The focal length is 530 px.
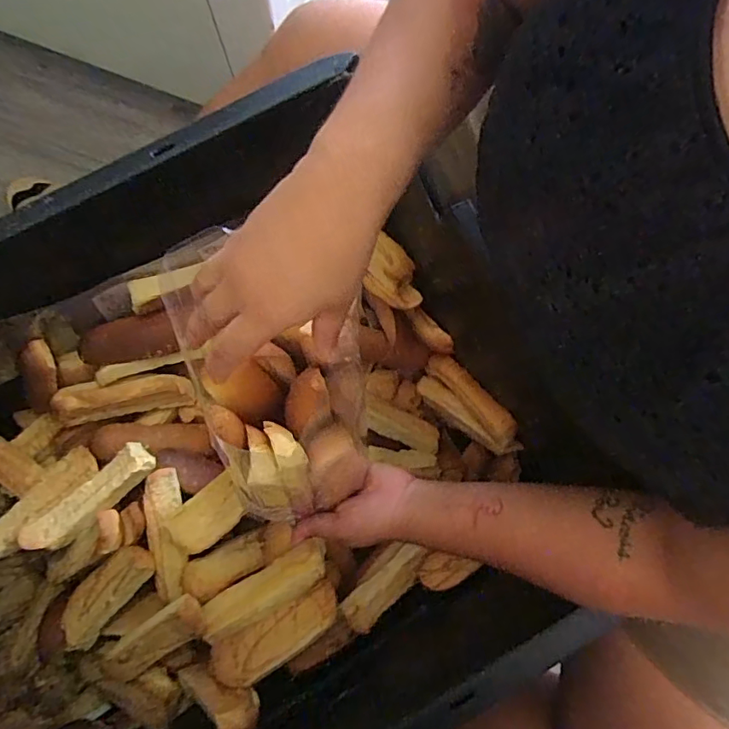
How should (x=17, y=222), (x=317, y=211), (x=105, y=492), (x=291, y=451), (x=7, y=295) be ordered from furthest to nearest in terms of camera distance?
(x=105, y=492), (x=7, y=295), (x=17, y=222), (x=291, y=451), (x=317, y=211)

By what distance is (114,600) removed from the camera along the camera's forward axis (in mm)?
502

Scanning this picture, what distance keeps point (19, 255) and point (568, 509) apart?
463 millimetres

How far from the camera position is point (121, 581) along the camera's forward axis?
49.7 cm

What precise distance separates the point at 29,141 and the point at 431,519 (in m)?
0.843

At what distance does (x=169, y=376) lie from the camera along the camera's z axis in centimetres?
56.4

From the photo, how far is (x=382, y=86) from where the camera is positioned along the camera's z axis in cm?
27.1

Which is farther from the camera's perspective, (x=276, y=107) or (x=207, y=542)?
(x=207, y=542)

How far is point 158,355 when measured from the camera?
54.1cm

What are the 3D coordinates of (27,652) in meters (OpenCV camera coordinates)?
(-0.429, 0.367, 0.669)

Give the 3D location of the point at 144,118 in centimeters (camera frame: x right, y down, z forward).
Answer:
(-33.6, -37.7, 80.4)

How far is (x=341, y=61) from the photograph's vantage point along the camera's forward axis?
430 millimetres

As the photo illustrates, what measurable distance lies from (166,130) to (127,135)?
0.061 m

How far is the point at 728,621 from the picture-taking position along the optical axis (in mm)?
265

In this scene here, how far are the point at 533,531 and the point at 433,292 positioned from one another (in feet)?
0.917

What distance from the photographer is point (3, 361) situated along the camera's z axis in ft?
1.735

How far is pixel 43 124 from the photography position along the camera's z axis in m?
0.809

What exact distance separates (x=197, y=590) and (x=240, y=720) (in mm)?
129

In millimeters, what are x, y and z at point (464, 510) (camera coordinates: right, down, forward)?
(74, 107, 388)

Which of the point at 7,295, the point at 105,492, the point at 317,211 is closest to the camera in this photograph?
the point at 317,211

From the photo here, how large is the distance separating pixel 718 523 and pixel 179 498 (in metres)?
0.441

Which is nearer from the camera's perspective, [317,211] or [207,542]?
[317,211]

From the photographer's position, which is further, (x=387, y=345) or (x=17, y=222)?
(x=387, y=345)
